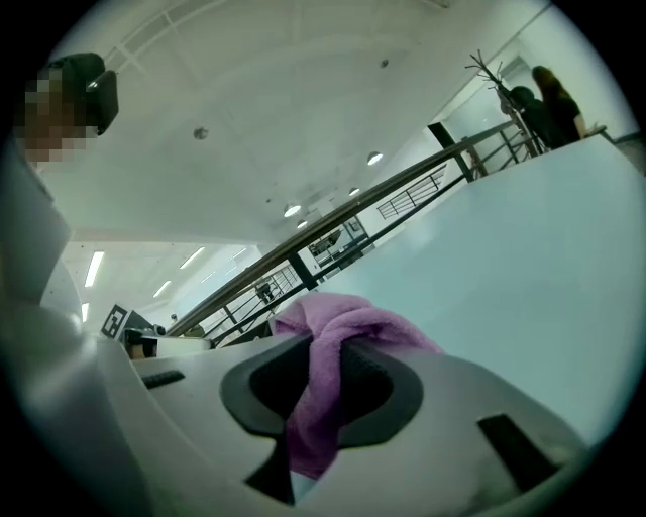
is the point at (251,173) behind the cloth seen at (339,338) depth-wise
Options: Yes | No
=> Yes
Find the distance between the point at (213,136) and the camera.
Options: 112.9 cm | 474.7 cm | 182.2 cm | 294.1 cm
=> 182.2 cm
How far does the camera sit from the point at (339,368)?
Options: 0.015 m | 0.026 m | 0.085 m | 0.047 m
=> 0.085 m
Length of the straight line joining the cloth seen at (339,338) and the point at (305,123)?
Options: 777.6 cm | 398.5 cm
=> 398.5 cm
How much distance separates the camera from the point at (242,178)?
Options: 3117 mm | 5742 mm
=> 3117 mm
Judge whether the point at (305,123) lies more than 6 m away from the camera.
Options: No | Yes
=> No
